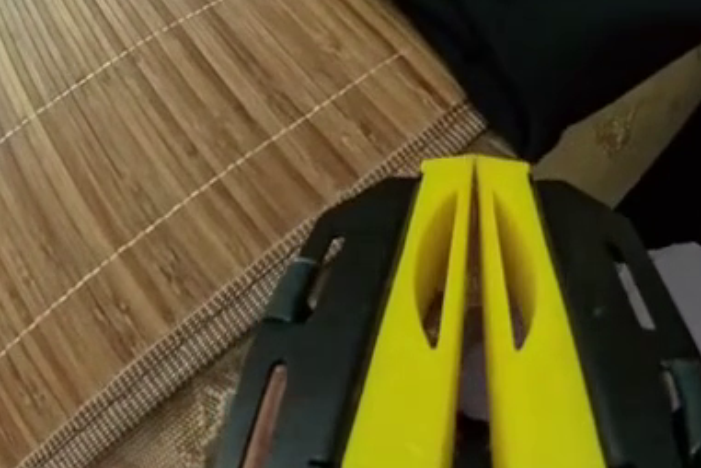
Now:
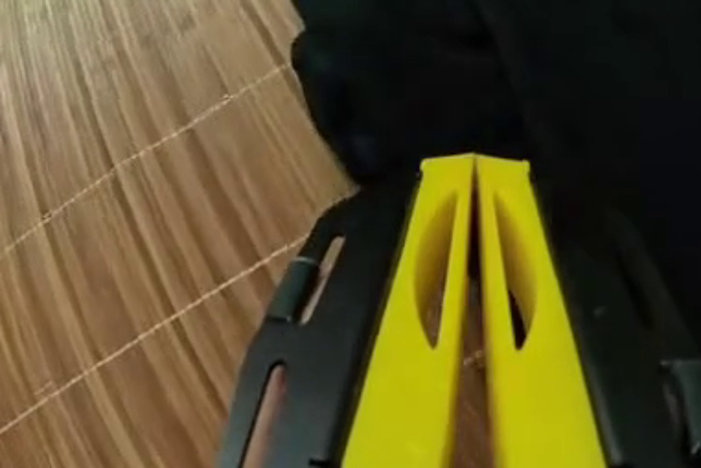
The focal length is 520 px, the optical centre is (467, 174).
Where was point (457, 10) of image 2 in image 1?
out of view
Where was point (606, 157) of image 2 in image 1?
out of view
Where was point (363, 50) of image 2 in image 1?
out of view
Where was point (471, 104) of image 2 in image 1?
out of view
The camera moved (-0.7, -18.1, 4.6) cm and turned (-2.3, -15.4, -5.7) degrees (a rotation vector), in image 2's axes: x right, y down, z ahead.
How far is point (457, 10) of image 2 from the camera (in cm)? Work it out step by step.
Same point in image 1: out of view, so can't triangulate
Estimated depth ≈ 20.5 cm
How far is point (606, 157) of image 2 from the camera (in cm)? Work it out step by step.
Same point in image 1: out of view, so can't triangulate
Estimated depth ≈ 18.4 cm
